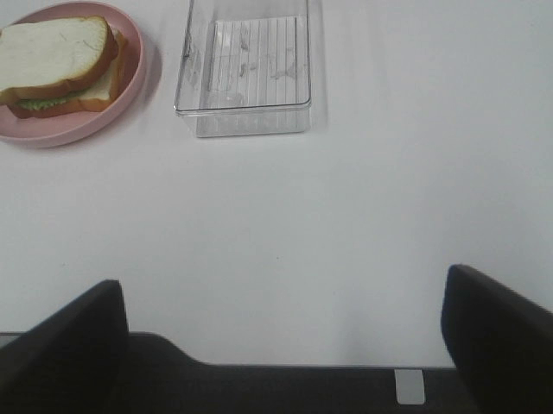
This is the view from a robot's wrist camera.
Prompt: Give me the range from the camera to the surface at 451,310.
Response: About 115 mm from the camera.

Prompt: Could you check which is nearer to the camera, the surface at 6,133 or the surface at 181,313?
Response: the surface at 181,313

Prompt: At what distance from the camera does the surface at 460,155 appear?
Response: 412 mm from the camera.

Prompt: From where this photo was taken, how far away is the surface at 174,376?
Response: Around 347 mm.

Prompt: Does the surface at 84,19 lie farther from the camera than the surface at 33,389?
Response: Yes.

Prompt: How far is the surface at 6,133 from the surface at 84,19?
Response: About 151 mm, straight-line.

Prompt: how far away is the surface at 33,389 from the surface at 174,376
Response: About 295 mm.

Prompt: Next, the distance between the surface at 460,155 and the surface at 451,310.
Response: Just about 331 mm.

